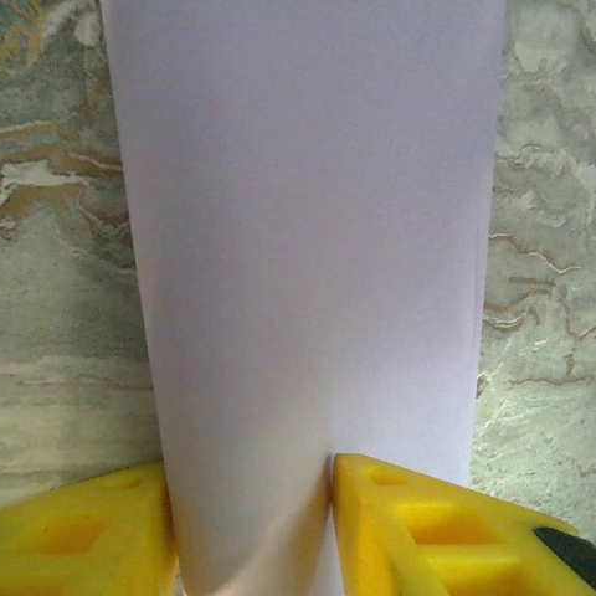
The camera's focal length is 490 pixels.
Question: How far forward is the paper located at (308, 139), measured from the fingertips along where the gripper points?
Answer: Approx. 2 centimetres.

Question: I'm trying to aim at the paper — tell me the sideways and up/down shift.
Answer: Right by 1 centimetre and up by 6 centimetres.

